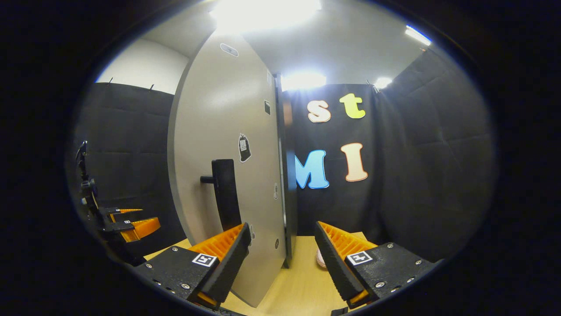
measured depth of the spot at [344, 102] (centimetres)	100
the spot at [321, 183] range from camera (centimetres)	93
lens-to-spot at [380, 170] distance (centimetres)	82
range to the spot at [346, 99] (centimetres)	100
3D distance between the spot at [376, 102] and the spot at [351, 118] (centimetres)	33
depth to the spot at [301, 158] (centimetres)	101
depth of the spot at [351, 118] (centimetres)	96
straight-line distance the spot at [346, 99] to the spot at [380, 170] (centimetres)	72
